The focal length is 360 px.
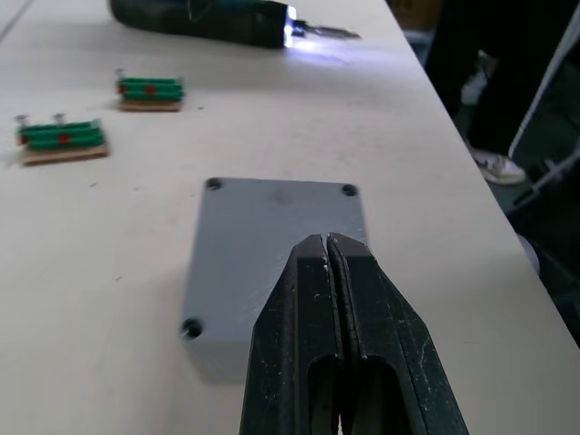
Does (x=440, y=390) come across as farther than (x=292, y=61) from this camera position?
No

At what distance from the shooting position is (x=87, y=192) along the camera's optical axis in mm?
222

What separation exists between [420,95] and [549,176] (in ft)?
0.98

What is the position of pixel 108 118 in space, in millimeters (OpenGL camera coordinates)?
(-135, 74, -265)

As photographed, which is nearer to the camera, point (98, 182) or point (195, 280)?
point (195, 280)

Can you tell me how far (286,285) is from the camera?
74 millimetres

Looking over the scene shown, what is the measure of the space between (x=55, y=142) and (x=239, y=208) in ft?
0.52

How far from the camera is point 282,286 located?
7.4 centimetres

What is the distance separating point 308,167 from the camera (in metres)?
0.25

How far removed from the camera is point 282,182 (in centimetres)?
16.6

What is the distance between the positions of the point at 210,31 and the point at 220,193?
9.34 inches

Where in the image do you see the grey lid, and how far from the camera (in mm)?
(273, 228), 152 mm

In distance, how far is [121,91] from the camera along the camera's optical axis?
0.880 feet

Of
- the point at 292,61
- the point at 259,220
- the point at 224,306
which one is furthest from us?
the point at 292,61

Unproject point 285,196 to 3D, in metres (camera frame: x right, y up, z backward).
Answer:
(-0.002, 0.010, -0.163)

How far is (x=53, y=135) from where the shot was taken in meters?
0.23

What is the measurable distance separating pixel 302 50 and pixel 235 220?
26.0 cm

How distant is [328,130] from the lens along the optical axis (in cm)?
28.1
